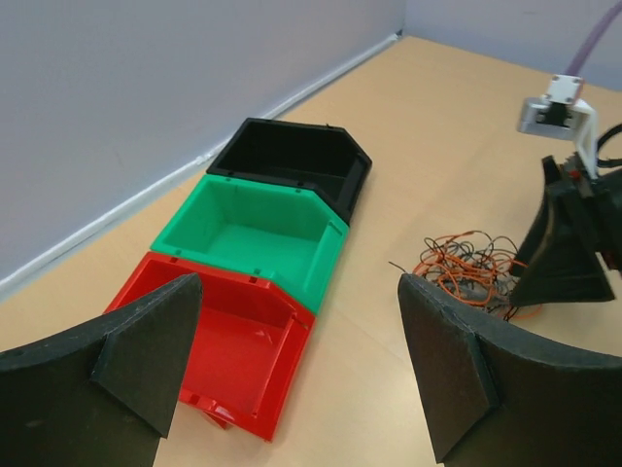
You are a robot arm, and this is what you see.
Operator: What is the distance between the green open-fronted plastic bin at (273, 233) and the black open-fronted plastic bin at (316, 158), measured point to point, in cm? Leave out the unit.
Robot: 12.8
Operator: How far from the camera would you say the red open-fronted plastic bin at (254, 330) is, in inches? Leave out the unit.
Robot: 15.9
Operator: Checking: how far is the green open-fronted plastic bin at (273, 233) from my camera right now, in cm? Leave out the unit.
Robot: 48.7
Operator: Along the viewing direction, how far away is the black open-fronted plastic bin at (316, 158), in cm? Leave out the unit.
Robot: 53.3
